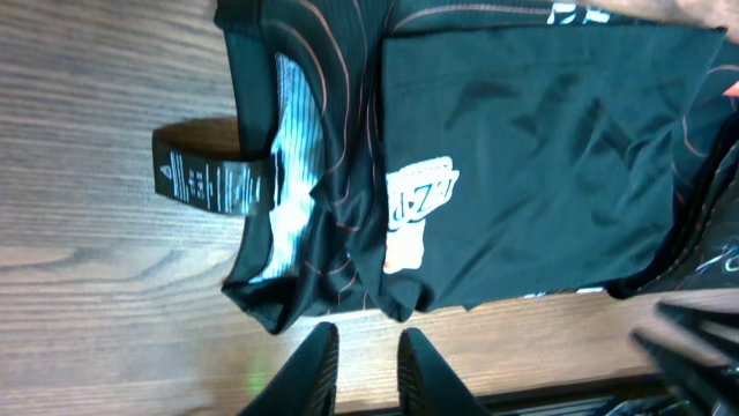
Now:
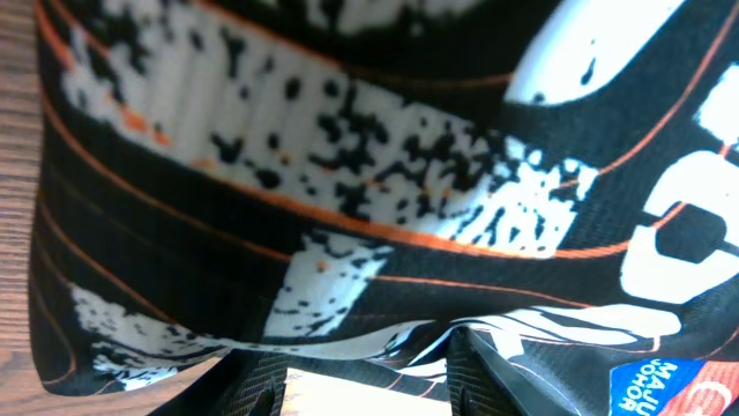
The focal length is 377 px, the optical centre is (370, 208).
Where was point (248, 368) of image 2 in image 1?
on the gripper
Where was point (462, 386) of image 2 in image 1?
on the gripper
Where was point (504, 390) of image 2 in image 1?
on the gripper
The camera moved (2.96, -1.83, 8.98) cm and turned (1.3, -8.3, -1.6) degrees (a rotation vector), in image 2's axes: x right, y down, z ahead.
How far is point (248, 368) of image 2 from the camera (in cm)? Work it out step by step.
In image 1: it moves with the camera, so can't triangulate
Estimated depth ≈ 6.9 cm
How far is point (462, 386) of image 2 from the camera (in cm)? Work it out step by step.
In image 1: it moves with the camera, so can't triangulate
Estimated depth ≈ 8.3 cm
